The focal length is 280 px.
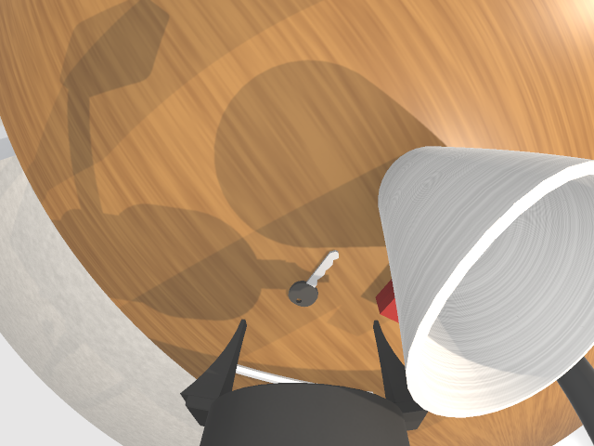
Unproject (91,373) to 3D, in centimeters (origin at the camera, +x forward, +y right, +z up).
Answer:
(173.4, -183.6, -129.2)

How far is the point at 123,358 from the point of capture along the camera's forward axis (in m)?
1.53

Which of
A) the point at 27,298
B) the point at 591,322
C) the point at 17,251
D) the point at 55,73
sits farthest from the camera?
the point at 27,298

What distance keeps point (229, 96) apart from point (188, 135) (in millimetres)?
34

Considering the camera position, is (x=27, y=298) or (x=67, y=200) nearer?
(x=67, y=200)

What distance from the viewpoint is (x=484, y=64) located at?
0.12 m

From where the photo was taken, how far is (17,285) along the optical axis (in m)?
1.46

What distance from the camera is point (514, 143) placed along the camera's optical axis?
0.13 meters

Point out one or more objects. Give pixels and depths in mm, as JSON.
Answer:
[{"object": "cup", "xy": [516, 281], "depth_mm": 101}, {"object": "key", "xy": [309, 286], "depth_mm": 180}]

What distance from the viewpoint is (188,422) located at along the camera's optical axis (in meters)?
1.80

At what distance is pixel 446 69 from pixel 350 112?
0.06 metres

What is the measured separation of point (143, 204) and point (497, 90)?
0.24 m

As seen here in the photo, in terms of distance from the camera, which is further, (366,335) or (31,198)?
(31,198)

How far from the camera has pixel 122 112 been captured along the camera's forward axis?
0.15 meters

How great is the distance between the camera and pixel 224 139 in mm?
151

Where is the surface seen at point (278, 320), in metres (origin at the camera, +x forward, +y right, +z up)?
(0.198, -0.014, -0.071)

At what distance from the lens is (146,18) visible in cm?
12.4

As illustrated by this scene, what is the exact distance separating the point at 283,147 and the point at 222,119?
0.128 ft
